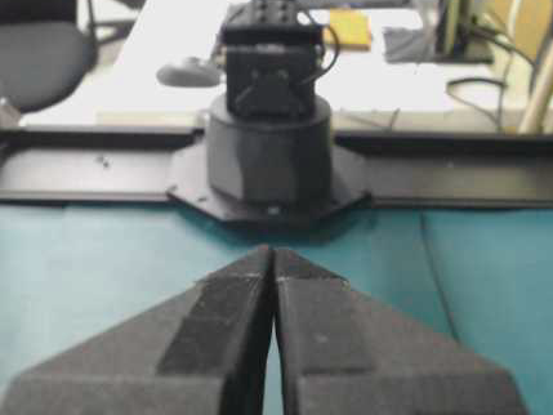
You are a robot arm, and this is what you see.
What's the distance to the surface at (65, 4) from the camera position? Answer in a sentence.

The surface at (65, 4) has a depth from the camera of 213.1 cm.

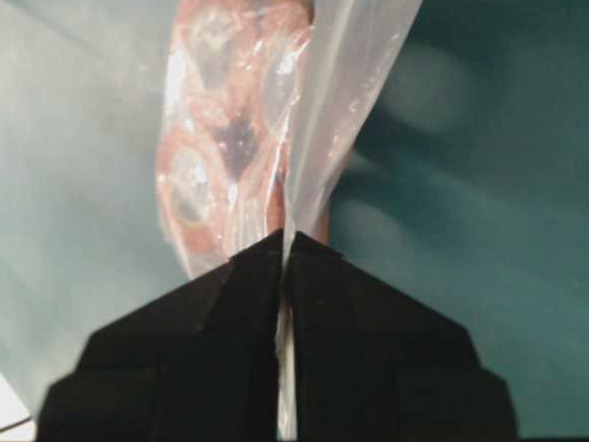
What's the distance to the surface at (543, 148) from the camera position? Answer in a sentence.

The surface at (543, 148) has a depth from the camera of 19.3 cm.

